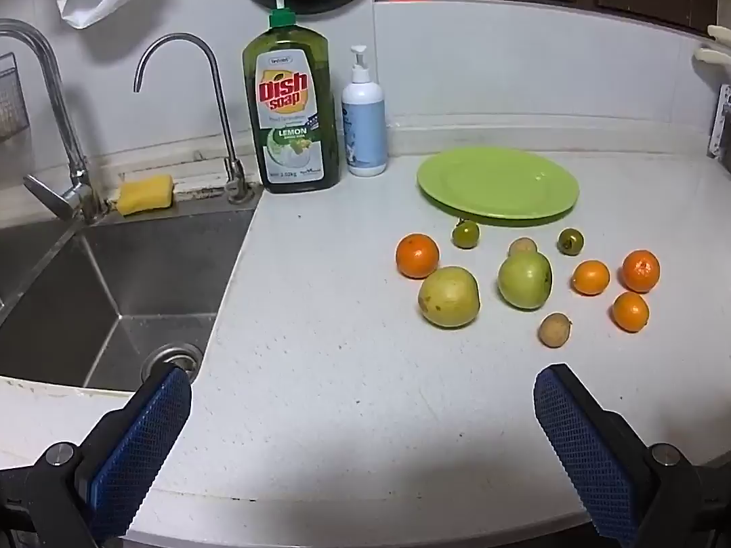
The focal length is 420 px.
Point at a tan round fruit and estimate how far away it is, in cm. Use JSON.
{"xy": [448, 300], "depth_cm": 31.2}
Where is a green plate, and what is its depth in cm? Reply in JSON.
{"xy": [477, 181], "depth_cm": 55.7}
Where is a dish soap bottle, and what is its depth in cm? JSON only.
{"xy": [286, 64], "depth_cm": 46.8}
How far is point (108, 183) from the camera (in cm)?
66.0
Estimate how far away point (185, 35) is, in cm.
44.2
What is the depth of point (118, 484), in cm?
6.5
